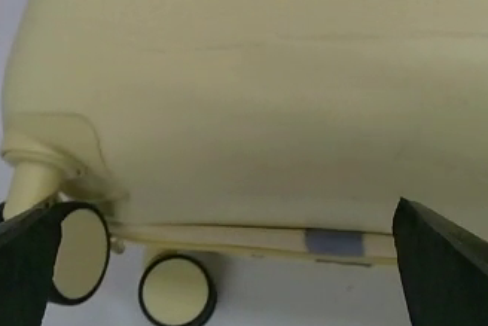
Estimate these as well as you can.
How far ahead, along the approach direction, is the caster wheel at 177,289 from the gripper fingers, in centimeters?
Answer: About 10.7 centimeters along the axis.
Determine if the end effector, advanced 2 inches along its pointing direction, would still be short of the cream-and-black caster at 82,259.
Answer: Yes.
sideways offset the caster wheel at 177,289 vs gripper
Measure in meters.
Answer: Close to 0.042 meters left.
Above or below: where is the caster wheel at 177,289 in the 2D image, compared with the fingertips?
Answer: In the 2D image, the caster wheel at 177,289 is below the fingertips.
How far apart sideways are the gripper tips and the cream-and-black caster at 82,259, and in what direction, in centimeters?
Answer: That's 8.1 centimeters left.
